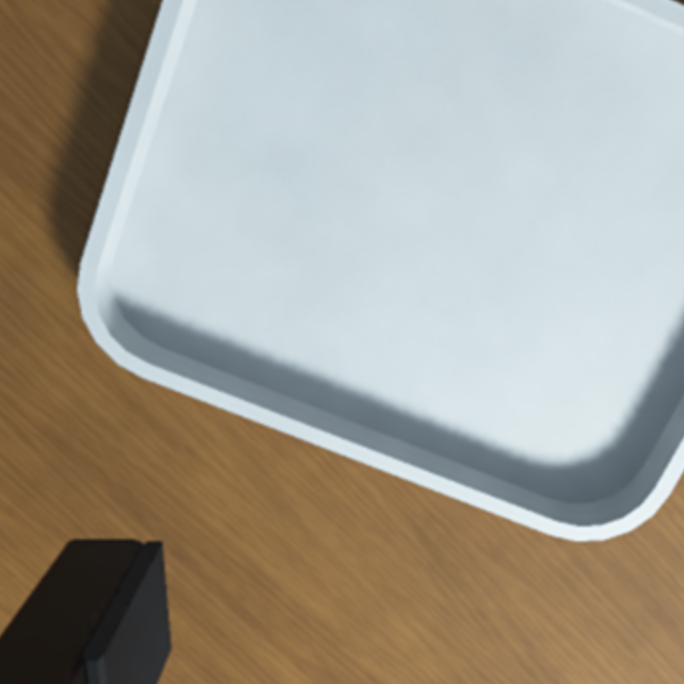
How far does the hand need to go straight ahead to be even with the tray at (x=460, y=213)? The remaining forward travel before the fingers are even with the tray is 258 mm.
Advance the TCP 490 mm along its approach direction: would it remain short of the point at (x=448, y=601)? No.
